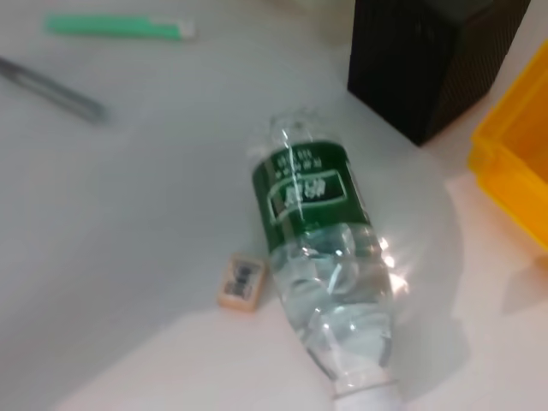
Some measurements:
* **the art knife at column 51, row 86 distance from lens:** 40 centimetres
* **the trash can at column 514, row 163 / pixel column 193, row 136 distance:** 21 centimetres
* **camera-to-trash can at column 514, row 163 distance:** 27 centimetres
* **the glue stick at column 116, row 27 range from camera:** 42 centimetres
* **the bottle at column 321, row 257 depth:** 26 centimetres
